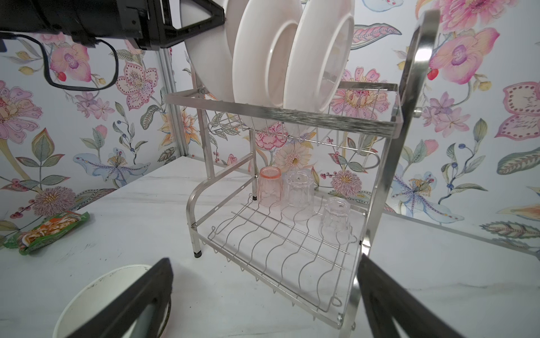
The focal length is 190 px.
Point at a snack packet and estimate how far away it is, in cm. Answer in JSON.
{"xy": [49, 231], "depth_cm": 45.8}
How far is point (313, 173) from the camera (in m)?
0.663
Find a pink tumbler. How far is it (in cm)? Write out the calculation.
Location: (269, 187)
Edge pixels: (269, 206), (270, 166)
Apparent size = sqrt((270 - 269)**2 + (206 - 166)**2) = 40 px
Physical size ~ 9.9 cm
Depth = focal length * physical size / apparent size = 190 * 9.9 / 40 = 47.0 cm
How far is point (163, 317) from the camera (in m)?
0.087
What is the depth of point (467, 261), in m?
0.408
